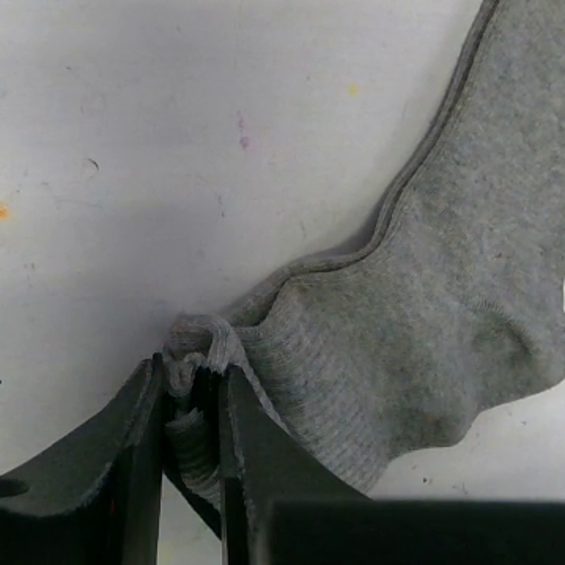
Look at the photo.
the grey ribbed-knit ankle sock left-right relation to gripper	right
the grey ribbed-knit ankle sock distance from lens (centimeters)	17.9
